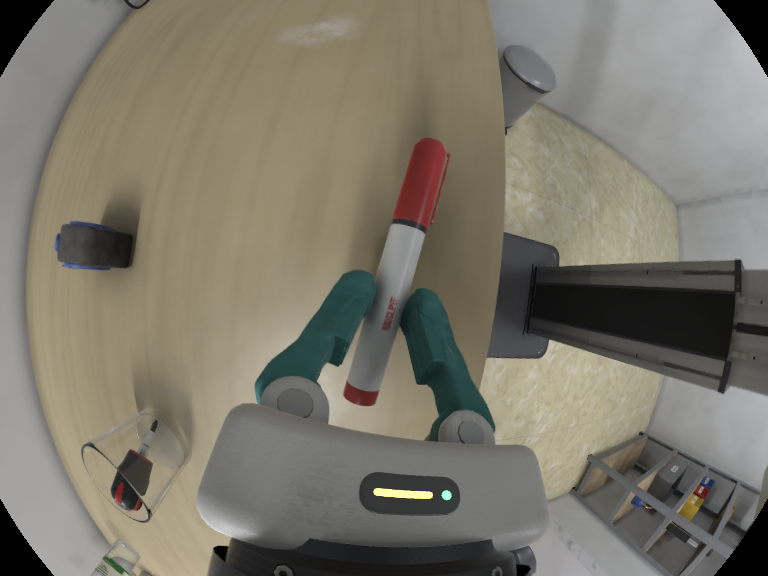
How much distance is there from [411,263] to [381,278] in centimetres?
1.5

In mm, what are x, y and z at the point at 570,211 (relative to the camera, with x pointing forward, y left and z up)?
(1070, -948, 389)

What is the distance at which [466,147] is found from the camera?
0.649 ft

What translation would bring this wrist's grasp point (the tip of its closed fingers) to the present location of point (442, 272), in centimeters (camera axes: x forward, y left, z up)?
(7.6, -4.3, 1.7)

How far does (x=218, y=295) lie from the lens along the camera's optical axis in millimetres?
178

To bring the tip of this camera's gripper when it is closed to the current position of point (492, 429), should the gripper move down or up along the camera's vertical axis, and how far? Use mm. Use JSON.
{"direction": "down", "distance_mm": 40}

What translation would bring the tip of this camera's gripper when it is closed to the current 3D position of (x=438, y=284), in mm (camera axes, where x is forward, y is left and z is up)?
(76, -40, 8)

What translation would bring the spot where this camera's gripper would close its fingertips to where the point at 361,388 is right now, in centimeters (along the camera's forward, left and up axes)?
(-0.7, 1.2, -4.1)

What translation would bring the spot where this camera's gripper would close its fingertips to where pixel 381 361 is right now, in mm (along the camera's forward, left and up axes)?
(-6, 3, -28)

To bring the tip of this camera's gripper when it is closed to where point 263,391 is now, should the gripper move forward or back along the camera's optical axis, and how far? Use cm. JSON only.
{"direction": "back", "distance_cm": 6.1}

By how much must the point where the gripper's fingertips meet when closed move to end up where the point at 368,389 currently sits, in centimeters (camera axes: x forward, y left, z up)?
(-0.7, 0.9, -4.2)

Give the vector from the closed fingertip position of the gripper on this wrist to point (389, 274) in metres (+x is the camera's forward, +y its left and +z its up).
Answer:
(-0.007, 0.000, 0.011)

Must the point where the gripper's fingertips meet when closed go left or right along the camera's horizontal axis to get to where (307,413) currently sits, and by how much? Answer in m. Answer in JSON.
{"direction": "left", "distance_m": 0.021}

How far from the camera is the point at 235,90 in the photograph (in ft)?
0.558

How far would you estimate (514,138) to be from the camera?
1.019m

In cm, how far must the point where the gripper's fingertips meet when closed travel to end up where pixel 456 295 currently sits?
9.5

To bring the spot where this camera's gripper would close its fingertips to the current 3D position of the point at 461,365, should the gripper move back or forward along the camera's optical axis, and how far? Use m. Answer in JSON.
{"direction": "back", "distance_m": 0.032}

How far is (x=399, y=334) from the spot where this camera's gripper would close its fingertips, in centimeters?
8.0

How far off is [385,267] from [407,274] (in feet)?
0.034

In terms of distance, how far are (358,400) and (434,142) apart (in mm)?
130
